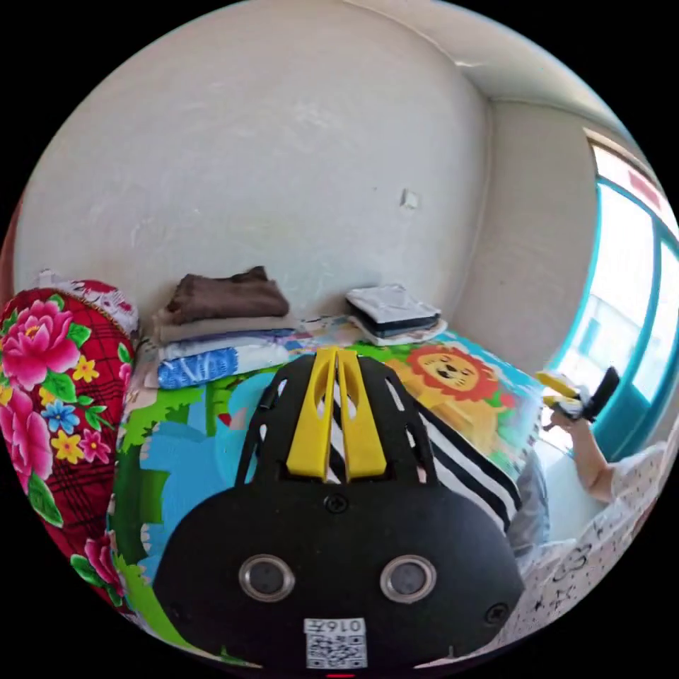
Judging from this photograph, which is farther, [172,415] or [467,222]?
[467,222]

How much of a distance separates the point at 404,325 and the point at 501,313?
1.39 metres

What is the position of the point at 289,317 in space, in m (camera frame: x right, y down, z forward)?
(-0.178, -0.095, 0.649)

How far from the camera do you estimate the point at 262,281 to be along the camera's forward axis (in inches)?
28.64

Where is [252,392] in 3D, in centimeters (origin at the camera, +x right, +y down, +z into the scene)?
(-25.1, 12.9, 51.0)

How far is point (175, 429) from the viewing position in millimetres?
338

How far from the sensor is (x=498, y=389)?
63.6 centimetres

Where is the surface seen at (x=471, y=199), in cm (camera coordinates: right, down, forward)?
(112.9, -128.8, 123.3)

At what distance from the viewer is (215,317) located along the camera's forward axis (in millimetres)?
490

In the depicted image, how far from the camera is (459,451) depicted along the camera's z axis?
388 millimetres

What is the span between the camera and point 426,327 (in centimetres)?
93.8

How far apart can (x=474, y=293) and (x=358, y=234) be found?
4.772 feet

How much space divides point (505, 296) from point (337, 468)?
2.00 m

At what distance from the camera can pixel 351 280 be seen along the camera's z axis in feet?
3.51

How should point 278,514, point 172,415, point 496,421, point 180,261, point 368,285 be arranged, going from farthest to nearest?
point 368,285, point 180,261, point 496,421, point 172,415, point 278,514

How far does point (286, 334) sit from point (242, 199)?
0.58m

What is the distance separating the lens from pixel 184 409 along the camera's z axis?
399mm

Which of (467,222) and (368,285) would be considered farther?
(467,222)

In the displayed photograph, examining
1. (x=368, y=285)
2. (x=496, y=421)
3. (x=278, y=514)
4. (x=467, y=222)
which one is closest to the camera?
(x=278, y=514)

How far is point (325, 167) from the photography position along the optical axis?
26.47 inches

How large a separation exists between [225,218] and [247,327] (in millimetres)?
485

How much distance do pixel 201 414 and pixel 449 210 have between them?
184.2 centimetres

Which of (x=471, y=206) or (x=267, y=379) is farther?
(x=471, y=206)
